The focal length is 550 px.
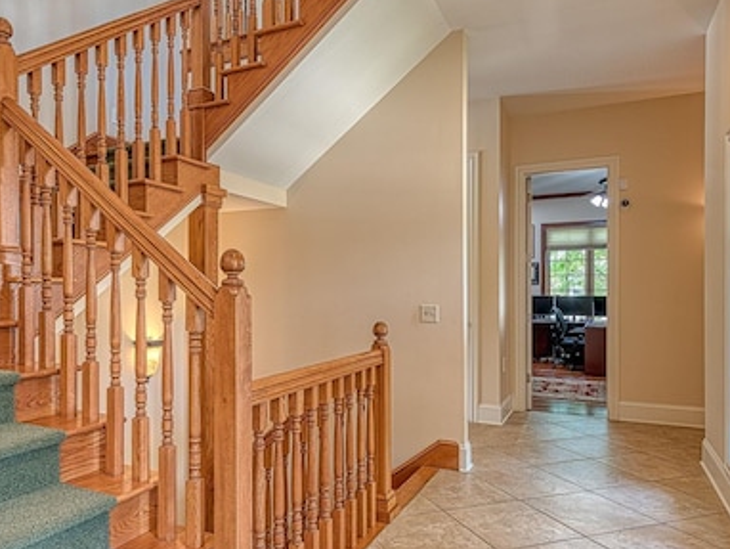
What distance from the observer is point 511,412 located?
516cm

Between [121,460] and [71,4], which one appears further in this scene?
[71,4]

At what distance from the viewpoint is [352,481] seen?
254 cm

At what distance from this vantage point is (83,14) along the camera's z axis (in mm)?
3546

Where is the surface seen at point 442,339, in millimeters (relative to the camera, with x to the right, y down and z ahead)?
(489, 425, 3647)

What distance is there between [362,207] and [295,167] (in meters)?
0.55

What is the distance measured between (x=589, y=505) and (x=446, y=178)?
6.75 ft

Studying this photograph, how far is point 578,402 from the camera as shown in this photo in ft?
19.0

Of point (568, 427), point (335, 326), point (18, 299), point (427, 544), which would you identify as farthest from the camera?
point (568, 427)

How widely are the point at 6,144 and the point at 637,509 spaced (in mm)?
3439

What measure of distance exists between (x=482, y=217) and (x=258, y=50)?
8.22 ft

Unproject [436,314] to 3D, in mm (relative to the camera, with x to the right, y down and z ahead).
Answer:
(453, 264, 3656)

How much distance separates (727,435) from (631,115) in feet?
9.89

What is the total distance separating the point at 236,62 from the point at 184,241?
1667mm

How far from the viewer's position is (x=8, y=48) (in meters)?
2.15

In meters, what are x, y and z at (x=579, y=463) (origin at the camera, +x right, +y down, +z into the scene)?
(1.39, 1.25, 3.73)

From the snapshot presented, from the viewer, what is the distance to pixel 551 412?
529cm

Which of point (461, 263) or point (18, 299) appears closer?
point (18, 299)

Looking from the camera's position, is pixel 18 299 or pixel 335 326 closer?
pixel 18 299

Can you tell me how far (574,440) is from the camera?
430cm

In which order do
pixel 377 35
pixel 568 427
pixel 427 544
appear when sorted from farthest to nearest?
pixel 568 427, pixel 377 35, pixel 427 544

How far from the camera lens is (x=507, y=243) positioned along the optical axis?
540 centimetres

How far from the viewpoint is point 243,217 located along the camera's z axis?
168 inches
